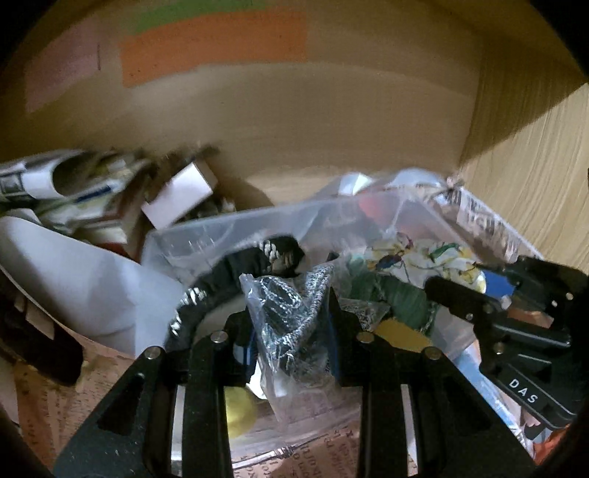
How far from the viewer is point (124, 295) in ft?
0.53

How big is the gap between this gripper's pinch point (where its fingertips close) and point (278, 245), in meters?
0.03

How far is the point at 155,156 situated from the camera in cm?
21.9

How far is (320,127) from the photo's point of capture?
252 millimetres

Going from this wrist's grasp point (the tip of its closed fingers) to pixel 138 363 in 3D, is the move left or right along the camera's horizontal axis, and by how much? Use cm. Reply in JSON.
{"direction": "left", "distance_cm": 5.5}

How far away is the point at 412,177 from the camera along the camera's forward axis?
33.5 centimetres

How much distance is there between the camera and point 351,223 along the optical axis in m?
0.24

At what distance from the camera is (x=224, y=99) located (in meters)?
0.20

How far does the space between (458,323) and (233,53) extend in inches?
14.05

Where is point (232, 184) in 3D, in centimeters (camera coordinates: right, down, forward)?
(-7.8, -6.8, 27.4)

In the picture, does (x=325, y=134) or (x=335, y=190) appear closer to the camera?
(x=325, y=134)

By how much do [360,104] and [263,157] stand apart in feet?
0.46

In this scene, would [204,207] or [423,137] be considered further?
[423,137]

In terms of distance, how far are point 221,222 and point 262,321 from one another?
0.329 ft

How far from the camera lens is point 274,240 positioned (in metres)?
0.14

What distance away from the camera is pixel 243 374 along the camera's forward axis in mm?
66

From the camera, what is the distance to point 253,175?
0.28m

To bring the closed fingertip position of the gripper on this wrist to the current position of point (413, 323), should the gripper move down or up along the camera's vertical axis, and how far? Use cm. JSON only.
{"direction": "down", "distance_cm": 1.9}

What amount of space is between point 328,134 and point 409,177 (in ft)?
0.55

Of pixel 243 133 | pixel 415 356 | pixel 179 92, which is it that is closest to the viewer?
pixel 415 356

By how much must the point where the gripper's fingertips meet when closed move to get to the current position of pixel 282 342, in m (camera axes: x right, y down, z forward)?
(-0.004, 0.009, -0.042)

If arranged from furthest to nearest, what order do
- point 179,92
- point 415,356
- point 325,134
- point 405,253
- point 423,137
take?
point 423,137, point 325,134, point 179,92, point 405,253, point 415,356

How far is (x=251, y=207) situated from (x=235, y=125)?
11.5cm

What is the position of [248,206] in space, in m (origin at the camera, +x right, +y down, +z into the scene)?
(-0.062, -0.043, 0.301)

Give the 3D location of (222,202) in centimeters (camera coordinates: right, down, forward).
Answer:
(-7.8, -3.9, 23.7)

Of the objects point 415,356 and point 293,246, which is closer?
point 415,356

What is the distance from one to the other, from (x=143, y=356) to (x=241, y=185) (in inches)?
9.65
